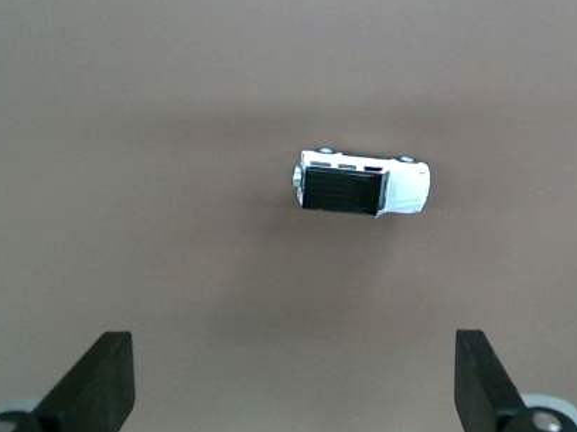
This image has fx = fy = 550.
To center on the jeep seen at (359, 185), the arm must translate right.
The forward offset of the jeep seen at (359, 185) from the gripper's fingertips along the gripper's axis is 13.2 in.
